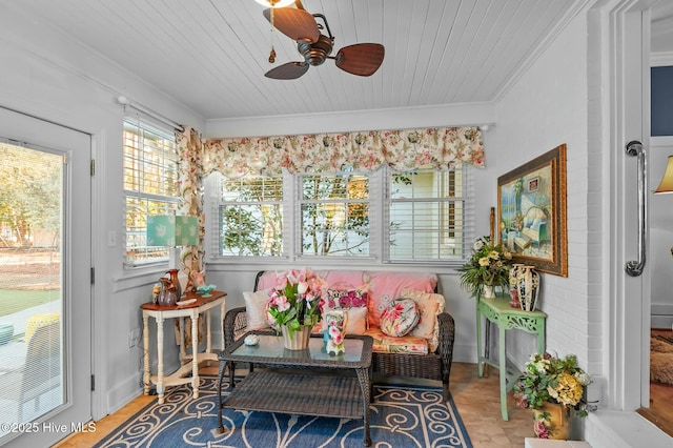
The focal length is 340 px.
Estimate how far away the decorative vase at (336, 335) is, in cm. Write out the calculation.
Endpoints: (336, 309), (334, 356)
Real span ≈ 33.6 cm
Span in pixels = √((336 − 334)² + (356 − 309)²) = 47 px
Distance from the camera = focal length × real span ÷ span in pixels = 340 × 33.6 ÷ 47 = 243.1 cm
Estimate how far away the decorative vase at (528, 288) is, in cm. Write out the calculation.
Endpoints: (529, 265), (527, 311)
Real span ≈ 33.6 cm
Span in pixels = √((529 − 527)² + (311 − 265)²) = 46 px
Distance from the camera = focal length × real span ÷ span in pixels = 340 × 33.6 ÷ 46 = 248.3 cm
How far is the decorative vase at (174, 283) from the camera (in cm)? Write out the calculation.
Endpoints: (172, 269), (177, 300)
Real span ≈ 27.6 cm
Span in pixels = √((177 − 172)² + (300 − 269)²) = 31 px
Distance from the camera = focal length × real span ÷ span in pixels = 340 × 27.6 ÷ 31 = 302.7 cm
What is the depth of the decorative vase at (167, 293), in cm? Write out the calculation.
Endpoints: (167, 277), (167, 306)
Real span ≈ 23.8 cm
Span in pixels = 306 − 277 = 29 px
Distance from the camera = focal length × real span ÷ span in pixels = 340 × 23.8 ÷ 29 = 279.0 cm
